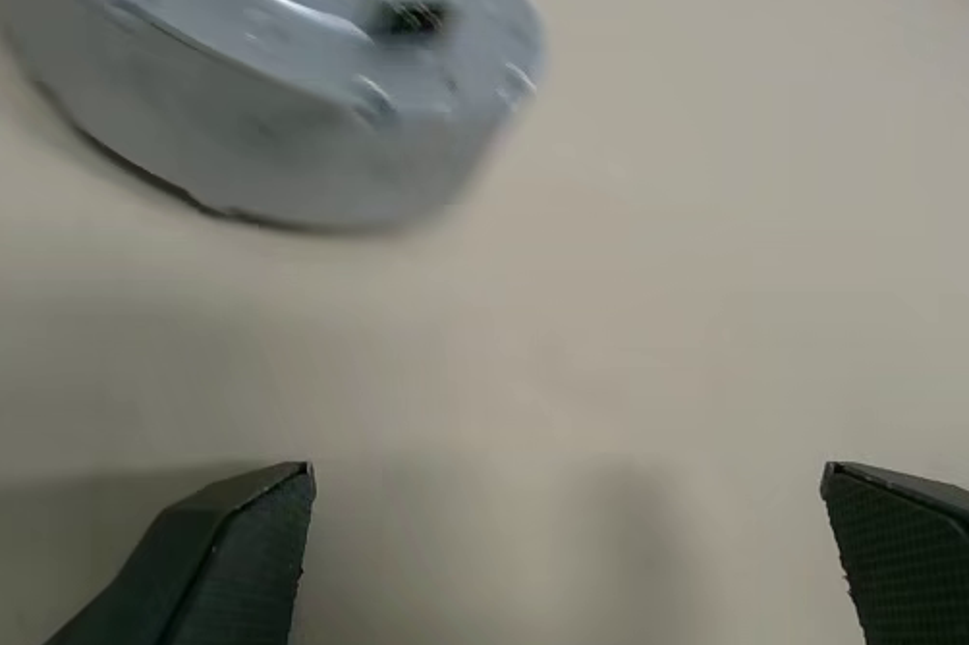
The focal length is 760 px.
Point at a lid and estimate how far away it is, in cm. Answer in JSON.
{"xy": [265, 66], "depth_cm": 9.6}
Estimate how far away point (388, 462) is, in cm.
11.3
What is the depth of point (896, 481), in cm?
8.8
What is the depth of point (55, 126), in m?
0.112
